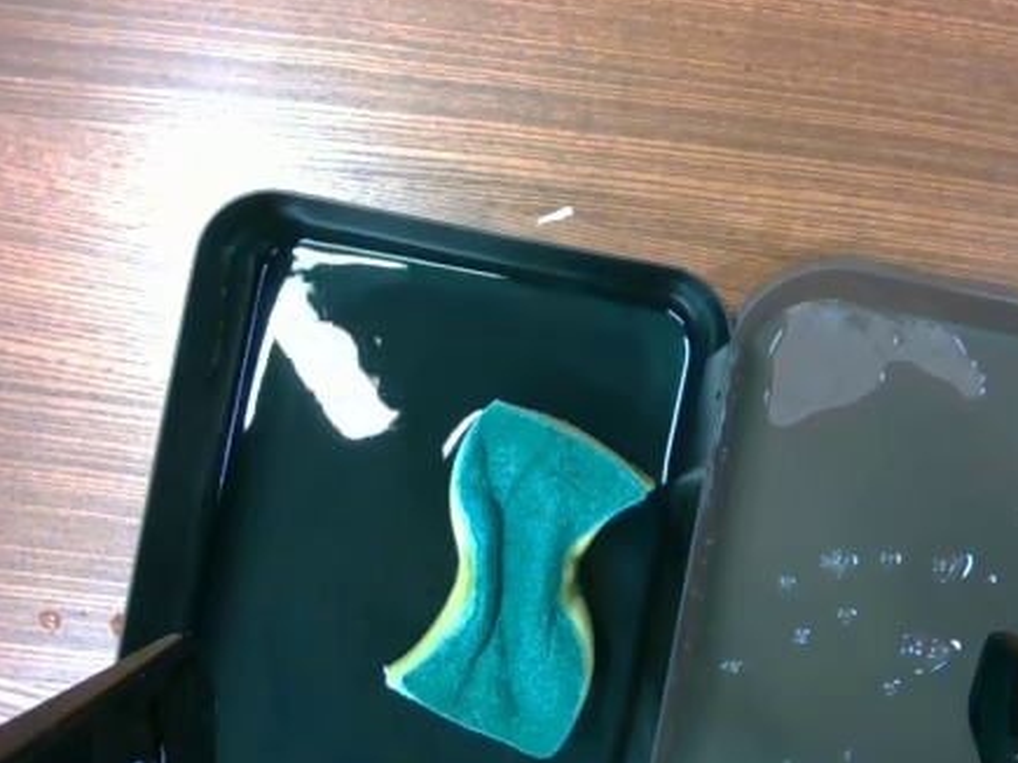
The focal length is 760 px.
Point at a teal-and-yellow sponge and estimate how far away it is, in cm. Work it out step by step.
Location: (527, 579)
Edge pixels: (469, 730), (565, 421)
Span in pixels = √((565 - 469)² + (730 - 421)²) = 324 px
True span ≈ 11.6 cm
Depth = focal length × true span / span in pixels = 760 × 11.6 / 324 = 27.2 cm
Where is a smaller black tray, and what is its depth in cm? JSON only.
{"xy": [246, 455], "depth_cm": 29.6}
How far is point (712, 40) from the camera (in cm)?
30.6
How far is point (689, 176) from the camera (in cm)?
30.5
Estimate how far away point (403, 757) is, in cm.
29.6
